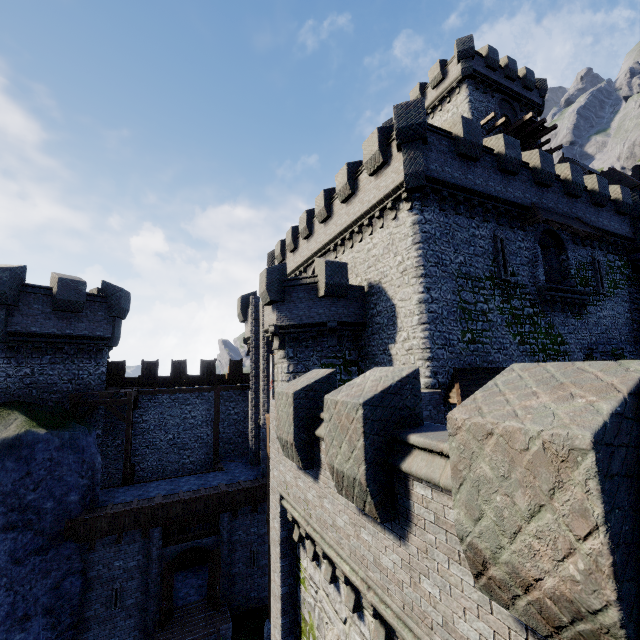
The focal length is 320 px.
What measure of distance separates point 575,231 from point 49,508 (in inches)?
1145

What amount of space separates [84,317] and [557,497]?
2251cm

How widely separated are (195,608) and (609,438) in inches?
777

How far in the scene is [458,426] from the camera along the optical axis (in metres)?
3.29

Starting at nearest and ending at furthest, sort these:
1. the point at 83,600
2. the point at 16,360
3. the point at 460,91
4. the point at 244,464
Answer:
the point at 83,600 < the point at 16,360 < the point at 244,464 < the point at 460,91

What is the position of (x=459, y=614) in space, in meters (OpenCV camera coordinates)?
(1.66, 3.50, 3.80)

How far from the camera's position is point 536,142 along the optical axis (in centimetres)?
2800

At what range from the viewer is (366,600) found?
18.6 ft

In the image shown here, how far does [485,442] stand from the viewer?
301cm

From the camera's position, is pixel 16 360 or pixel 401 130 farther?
pixel 16 360

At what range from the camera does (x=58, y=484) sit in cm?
1404

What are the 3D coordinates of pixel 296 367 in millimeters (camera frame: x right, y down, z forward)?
(-1275, 2577, 17359)

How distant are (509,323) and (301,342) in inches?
415

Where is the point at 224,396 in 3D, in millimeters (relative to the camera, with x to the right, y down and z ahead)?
(-7065, 5659, 23672)

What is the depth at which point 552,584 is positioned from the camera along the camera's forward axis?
2.46 metres

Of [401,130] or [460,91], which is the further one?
[460,91]

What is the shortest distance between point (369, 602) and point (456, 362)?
10.2 meters

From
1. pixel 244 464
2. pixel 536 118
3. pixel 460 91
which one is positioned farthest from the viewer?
pixel 536 118

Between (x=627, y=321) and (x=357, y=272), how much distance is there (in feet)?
60.7

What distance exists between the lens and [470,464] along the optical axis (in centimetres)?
315

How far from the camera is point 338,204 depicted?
20125mm

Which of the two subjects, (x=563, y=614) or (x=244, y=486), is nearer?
(x=563, y=614)

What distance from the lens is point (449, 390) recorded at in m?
13.2
